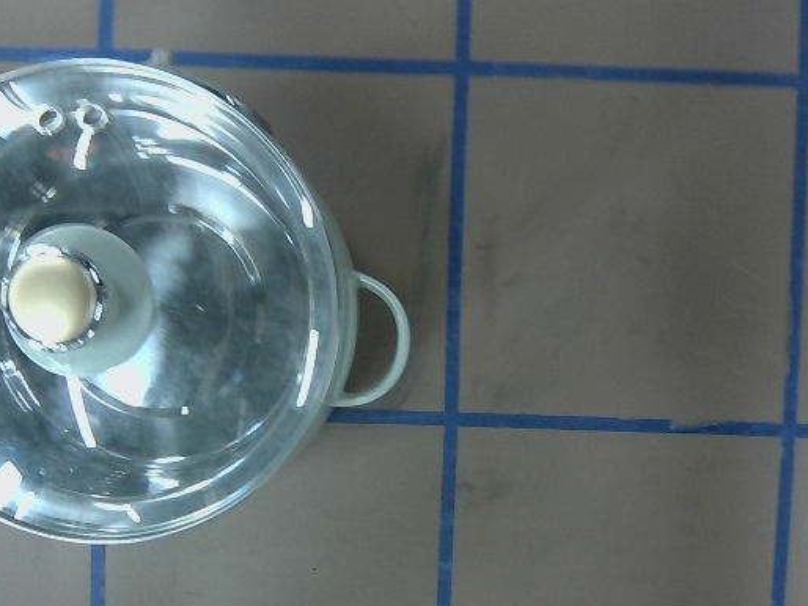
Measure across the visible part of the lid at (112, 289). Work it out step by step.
Physical span ~ 24.3 cm
Edges: (112, 62), (112, 540)
Apparent span = 540 - 62 = 478 px
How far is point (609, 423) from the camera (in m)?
0.510
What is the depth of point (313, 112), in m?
0.494
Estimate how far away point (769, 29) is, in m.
0.494
